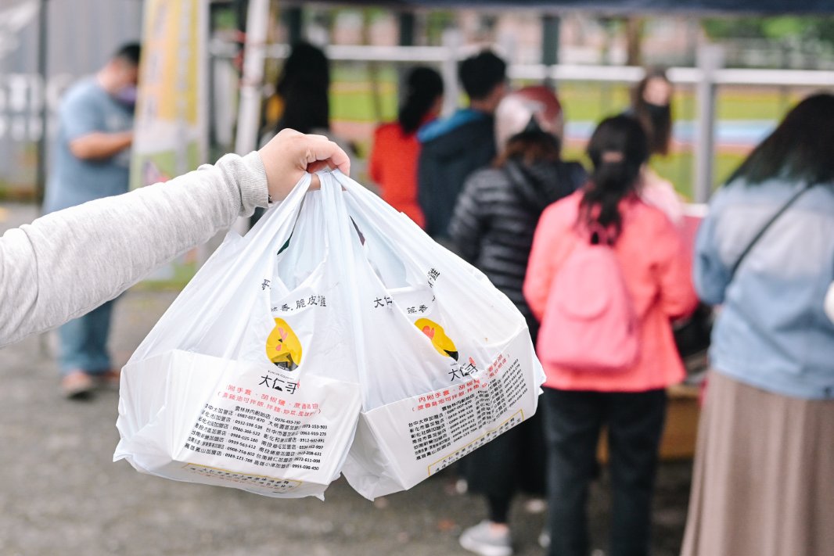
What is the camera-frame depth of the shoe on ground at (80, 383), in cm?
1216.4
